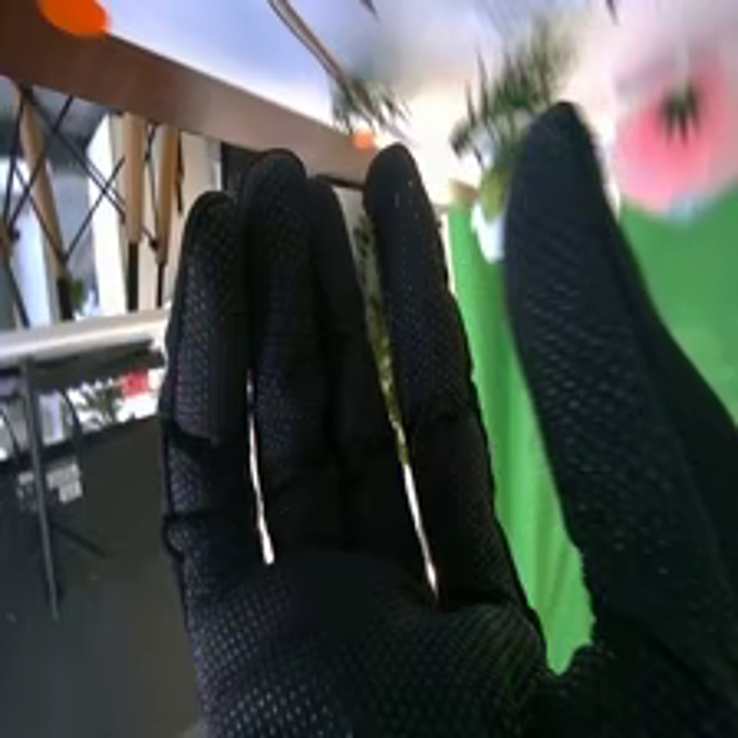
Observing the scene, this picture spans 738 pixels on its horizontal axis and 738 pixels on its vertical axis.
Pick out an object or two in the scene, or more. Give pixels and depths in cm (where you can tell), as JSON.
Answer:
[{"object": "pink flower", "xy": [680, 123], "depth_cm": 16.3}, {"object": "green sprig", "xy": [515, 90]}]

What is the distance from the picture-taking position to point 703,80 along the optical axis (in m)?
0.159

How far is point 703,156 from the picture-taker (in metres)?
0.159

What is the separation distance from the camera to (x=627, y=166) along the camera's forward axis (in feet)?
0.573

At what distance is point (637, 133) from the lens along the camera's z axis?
0.173 m
